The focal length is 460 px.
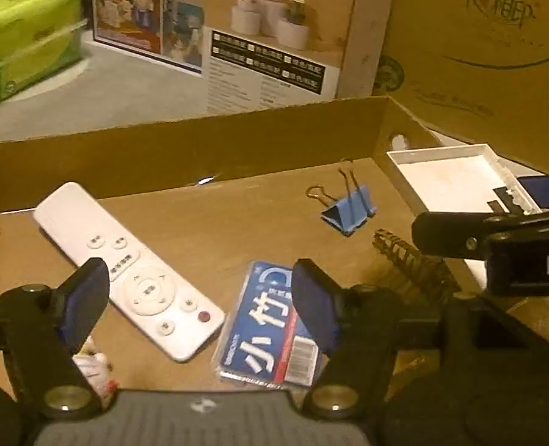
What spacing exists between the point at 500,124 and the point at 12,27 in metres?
0.510

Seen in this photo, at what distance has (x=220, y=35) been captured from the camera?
0.362 metres

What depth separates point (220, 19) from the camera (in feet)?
1.157

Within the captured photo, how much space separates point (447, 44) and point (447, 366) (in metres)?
0.412

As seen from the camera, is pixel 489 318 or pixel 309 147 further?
pixel 309 147

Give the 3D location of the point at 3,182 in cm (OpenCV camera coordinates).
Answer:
(-18.4, -2.3, 27.1)

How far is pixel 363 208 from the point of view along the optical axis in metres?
0.343

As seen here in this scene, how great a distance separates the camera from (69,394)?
0.201 feet

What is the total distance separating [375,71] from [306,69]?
0.136 metres

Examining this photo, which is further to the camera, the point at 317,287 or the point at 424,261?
the point at 424,261

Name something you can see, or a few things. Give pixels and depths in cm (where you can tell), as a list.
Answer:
- unclear figurine (96, 371)
- cardboard tray (154, 151): 30.8 cm
- dental floss box (271, 329): 22.8 cm

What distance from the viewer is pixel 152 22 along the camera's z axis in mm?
471

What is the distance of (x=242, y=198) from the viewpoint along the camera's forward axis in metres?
0.344

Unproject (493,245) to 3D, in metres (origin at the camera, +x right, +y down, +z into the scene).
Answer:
(0.076, 0.010, 0.144)

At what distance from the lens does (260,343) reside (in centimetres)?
22.1

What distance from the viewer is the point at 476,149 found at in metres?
0.256

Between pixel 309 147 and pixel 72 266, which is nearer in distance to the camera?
pixel 72 266

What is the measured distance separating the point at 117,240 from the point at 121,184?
2.40 inches
